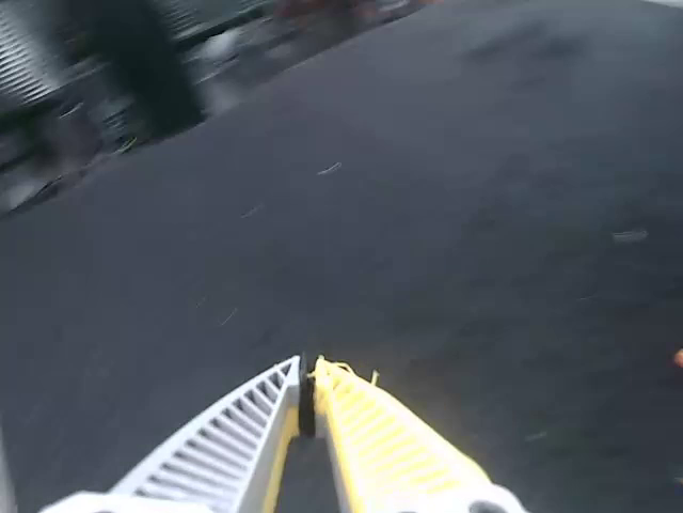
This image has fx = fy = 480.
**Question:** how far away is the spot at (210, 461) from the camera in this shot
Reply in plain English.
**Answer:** About 8.9 cm.

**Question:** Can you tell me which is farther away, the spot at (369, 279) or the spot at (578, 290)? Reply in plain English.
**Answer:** Farther: the spot at (369, 279)

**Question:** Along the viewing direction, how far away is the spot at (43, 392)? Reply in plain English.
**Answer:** I'd say 30.5 cm.

